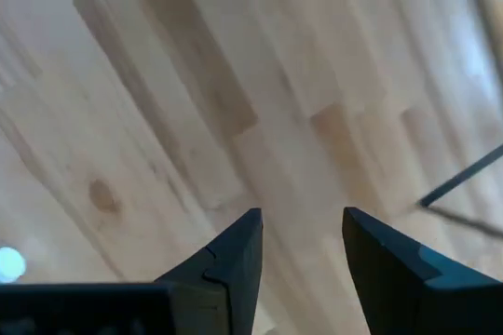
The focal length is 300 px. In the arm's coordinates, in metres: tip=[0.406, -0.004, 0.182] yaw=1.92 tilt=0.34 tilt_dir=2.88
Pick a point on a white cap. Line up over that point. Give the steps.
White cap: pixel (5, 261)
Going straight down, the gripper lands at: (252, 170)
Offset right in the picture ≈ -0.199 m
Offset up in the picture ≈ -0.067 m
Picture right, in the arm's axes = (cos(yaw), sin(yaw)) = (cos(1.92), sin(1.92)) = (-0.342, 0.940)
Picture up, in the arm's axes = (-sin(yaw), cos(yaw)) = (-0.940, -0.342)
Move = offset right * picture right + offset up * picture up = -0.199 * (-0.342, 0.940) + (-0.067) * (-0.940, -0.342) = (0.131, -0.164) m
New position = tip + move = (0.406, -0.004) + (0.131, -0.164) = (0.537, -0.168) m
Length of the move = sqrt(0.131^2 + (-0.164)^2) = 0.210 m
Lined up before the move (within 0.02 m)? 0.210 >= 0.02, so no
